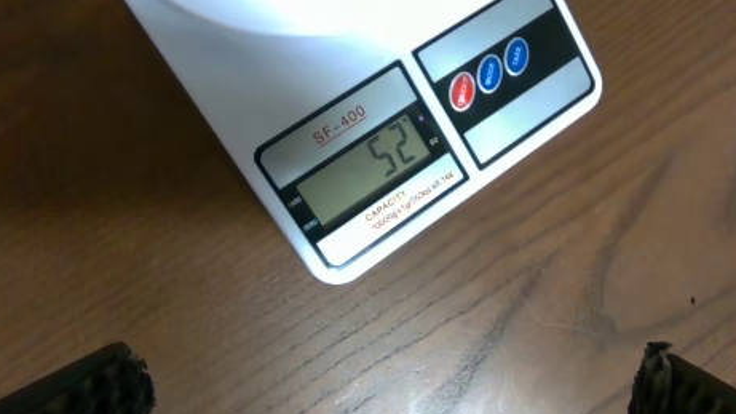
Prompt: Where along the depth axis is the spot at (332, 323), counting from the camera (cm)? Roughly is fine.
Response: 21 cm.

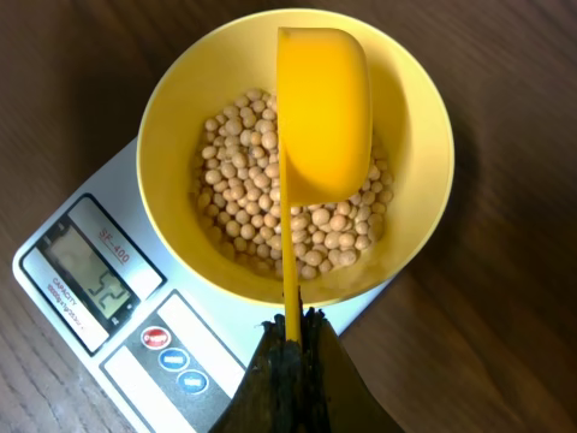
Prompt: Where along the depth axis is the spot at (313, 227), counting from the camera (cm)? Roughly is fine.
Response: 18 cm.

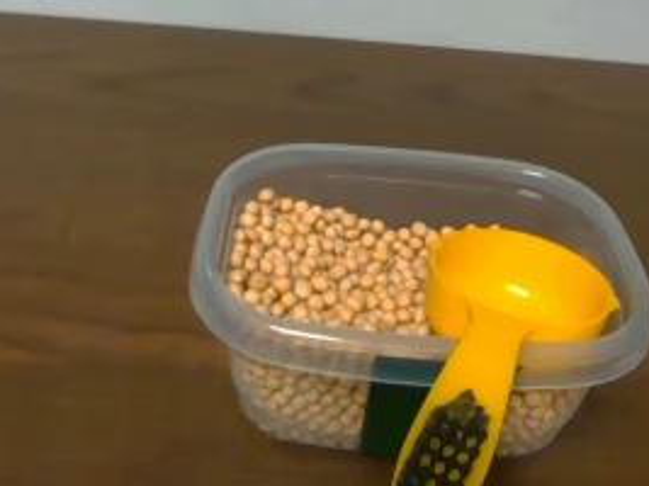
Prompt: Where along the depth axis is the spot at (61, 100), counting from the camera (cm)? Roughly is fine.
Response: 50 cm.

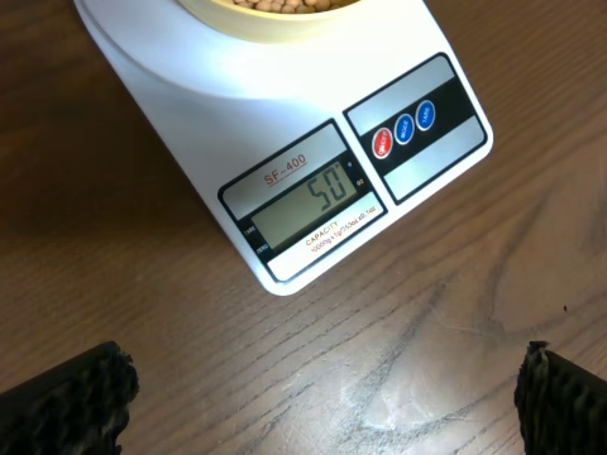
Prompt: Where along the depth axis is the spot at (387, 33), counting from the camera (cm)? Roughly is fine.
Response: 20 cm.

